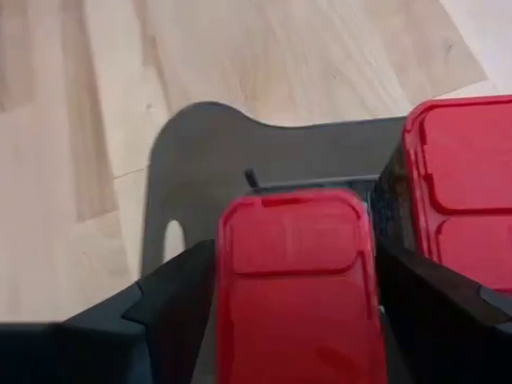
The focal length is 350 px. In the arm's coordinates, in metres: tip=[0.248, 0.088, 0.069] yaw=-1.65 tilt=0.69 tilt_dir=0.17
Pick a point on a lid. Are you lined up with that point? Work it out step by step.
Lid: at (292, 230)
Where the gripper would land, going straight down: (296, 253)
Gap right in the image ~ 0.001 m
Gap up in the image ~ 0.004 m
Image right, in the arm's axes = (cos(yaw), sin(yaw)) = (cos(-1.65), sin(-1.65)) = (-0.079, -0.997)
Image up, in the arm's axes = (-sin(yaw), cos(yaw)) = (0.997, -0.079)
Move = gap right * image right + gap up * image up = 0.001 * (-0.079, -0.997) + 0.004 * (0.997, -0.079) = (0.004, -0.001) m
Target = tip + move = (0.248, 0.088) + (0.004, -0.001) = (0.252, 0.087) m
Distance to move = sqrt(0.004**2 + (-0.001)**2) = 0.004 m
Lined up (within 0.02 m)? 0.004 < 0.02, so yes
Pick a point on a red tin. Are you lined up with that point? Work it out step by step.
Red tin: at (292, 266)
Where the gripper would land, going straight down: (296, 253)
Gap right in the image ~ 0.000 m
Gap up in the image ~ -0.005 m
Image right, in the arm's axes = (cos(yaw), sin(yaw)) = (cos(-1.65), sin(-1.65)) = (-0.079, -0.997)
Image up, in the arm's axes = (-sin(yaw), cos(yaw)) = (0.997, -0.079)
Move = gap right * image right + gap up * image up = 0.000 * (-0.079, -0.997) + (-0.005) * (0.997, -0.079) = (-0.005, 0.000) m
Target = tip + move = (0.248, 0.088) + (-0.005, 0.000) = (0.243, 0.088) m
Distance to move = sqrt((-0.005)**2 + 0.000**2) = 0.005 m
Lined up (within 0.02 m)? 0.005 < 0.02, so yes
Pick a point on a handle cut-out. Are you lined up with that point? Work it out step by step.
Handle cut-out: at (171, 230)
Where the gripper would land, going straight down: (296, 253)
Gap right in the image ~ -0.080 m
Gap up in the image ~ 0.025 m
Image right, in the arm's axes = (cos(yaw), sin(yaw)) = (cos(-1.65), sin(-1.65)) = (-0.079, -0.997)
Image up, in the arm's axes = (-sin(yaw), cos(yaw)) = (0.997, -0.079)
Move = gap right * image right + gap up * image up = -0.080 * (-0.079, -0.997) + 0.025 * (0.997, -0.079) = (0.031, 0.078) m
Target = tip + move = (0.248, 0.088) + (0.031, 0.078) = (0.279, 0.166) m
Distance to move = sqrt(0.031**2 + 0.078**2) = 0.084 m
Lined up (within 0.02 m)? 0.084 >= 0.02, so no
